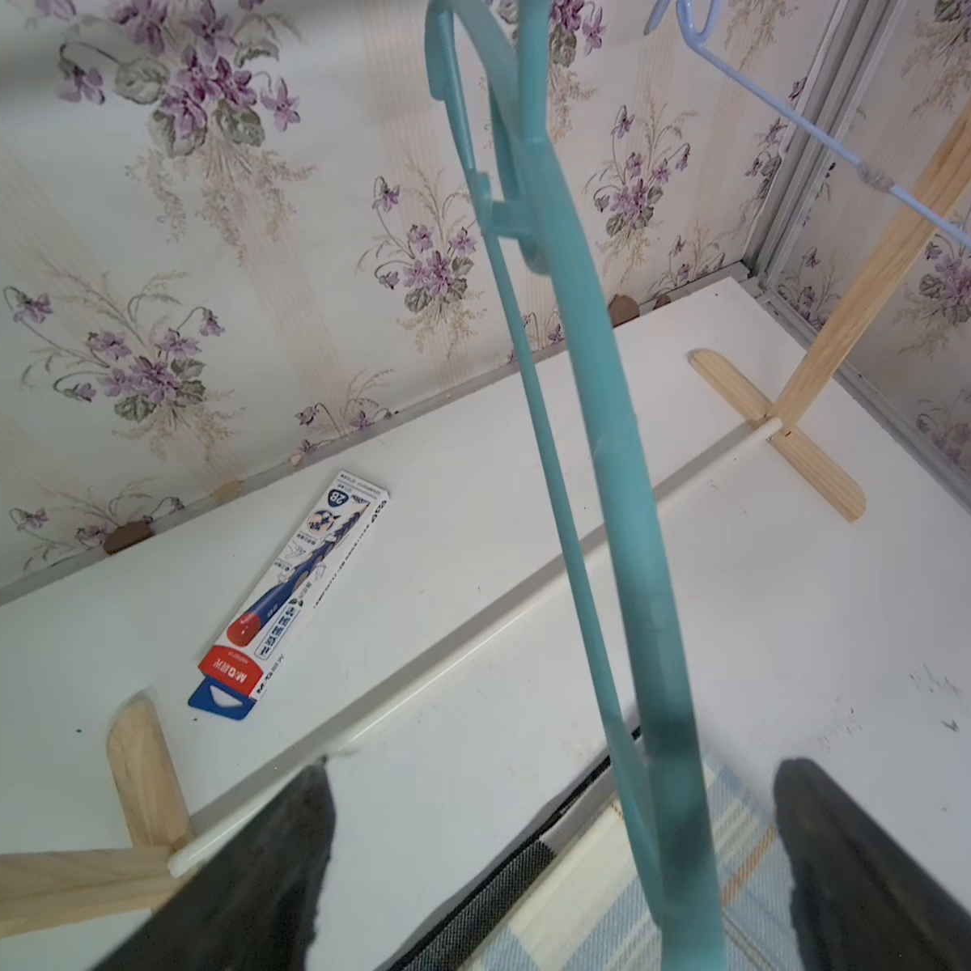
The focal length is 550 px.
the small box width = 5.0 centimetres
